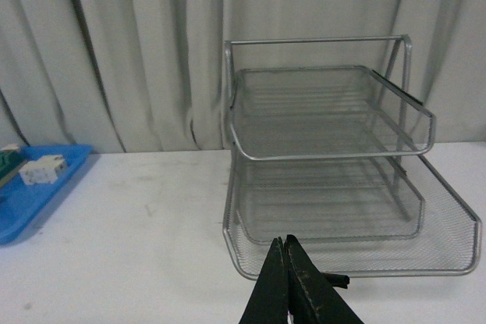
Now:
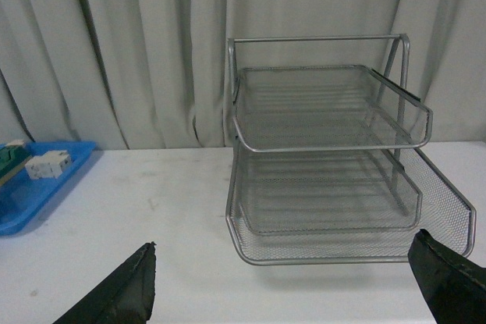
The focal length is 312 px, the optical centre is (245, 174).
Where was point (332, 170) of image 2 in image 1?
[332, 174]
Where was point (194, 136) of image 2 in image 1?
[192, 138]
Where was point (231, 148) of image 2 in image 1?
[229, 151]
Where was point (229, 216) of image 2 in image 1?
[226, 229]
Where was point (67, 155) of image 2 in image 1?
[62, 160]
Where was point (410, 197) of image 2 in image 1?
[413, 203]
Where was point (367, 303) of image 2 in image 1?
[368, 315]
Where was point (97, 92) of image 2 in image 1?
[92, 95]
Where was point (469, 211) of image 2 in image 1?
[474, 222]
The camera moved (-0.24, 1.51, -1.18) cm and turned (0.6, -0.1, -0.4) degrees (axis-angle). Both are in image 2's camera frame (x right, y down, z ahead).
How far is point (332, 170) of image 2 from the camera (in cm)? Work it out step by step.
In image 1: (332, 174)
Lens distortion: small
With the camera's turn undone = (332, 174) rotated by (-0.6, 0.1, 0.4) degrees = (333, 178)
Parallax in y = 178 - 170 = 8 px, too small to triangulate
Estimated depth ≈ 63.7 cm
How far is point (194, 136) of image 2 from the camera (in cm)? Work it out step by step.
In image 1: (192, 138)
Lens distortion: small
With the camera's turn undone = (192, 138) rotated by (-0.6, 0.1, 0.4) degrees = (193, 141)
Parallax in y = 141 - 136 = 5 px, too small to triangulate
Estimated depth ≈ 72.8 cm
